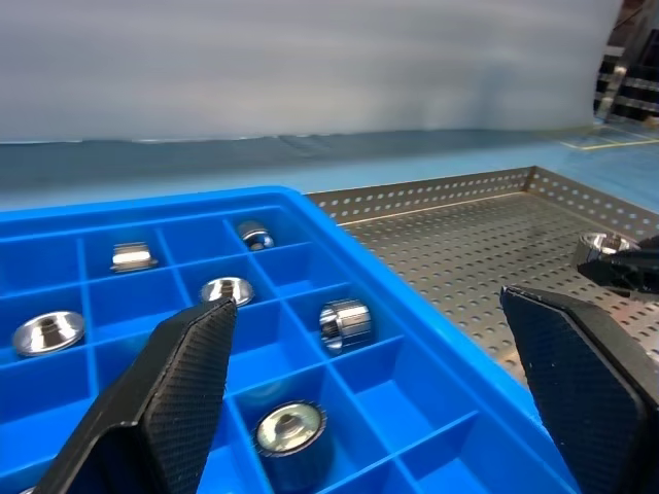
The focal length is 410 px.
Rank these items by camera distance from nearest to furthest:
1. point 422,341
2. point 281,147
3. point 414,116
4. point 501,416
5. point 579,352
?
point 579,352, point 501,416, point 422,341, point 281,147, point 414,116

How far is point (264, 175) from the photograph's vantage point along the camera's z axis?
1.733ft

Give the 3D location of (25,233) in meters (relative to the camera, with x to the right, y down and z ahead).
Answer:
(-0.191, -0.011, 0.253)

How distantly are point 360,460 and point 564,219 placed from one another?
1.466 feet

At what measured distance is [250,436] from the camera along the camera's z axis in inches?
7.31

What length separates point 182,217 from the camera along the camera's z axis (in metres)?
0.301

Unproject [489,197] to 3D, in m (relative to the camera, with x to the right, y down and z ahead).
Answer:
(0.213, -0.071, 0.540)

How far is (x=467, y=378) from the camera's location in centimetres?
18.9

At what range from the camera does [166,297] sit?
259mm

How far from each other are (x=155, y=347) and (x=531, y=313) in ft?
0.255

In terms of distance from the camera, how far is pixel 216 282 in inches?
10.18

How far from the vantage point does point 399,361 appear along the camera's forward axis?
23.0 centimetres

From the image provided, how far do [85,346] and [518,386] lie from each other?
200 millimetres

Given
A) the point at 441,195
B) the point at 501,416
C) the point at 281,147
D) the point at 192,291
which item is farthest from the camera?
the point at 281,147

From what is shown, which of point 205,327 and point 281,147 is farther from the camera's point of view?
point 281,147

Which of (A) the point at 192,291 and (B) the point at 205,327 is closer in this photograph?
(B) the point at 205,327

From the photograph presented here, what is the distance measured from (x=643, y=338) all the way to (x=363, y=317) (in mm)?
240

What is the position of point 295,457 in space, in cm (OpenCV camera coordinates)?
(-1.4, 8.6, 16.8)

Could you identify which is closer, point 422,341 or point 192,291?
point 422,341

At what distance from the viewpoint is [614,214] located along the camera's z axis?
488 mm

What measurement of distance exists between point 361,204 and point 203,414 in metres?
0.367

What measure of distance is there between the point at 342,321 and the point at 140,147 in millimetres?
459

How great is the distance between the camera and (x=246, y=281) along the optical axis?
0.268 meters
